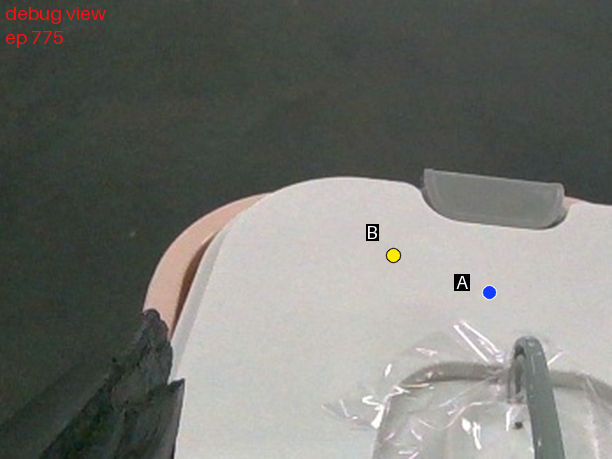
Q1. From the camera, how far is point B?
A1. 29.2 cm from the camera.

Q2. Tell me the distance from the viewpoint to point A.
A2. Roughly 27.8 cm from the viewpoint.

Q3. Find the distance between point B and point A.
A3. Around 4.2 cm.

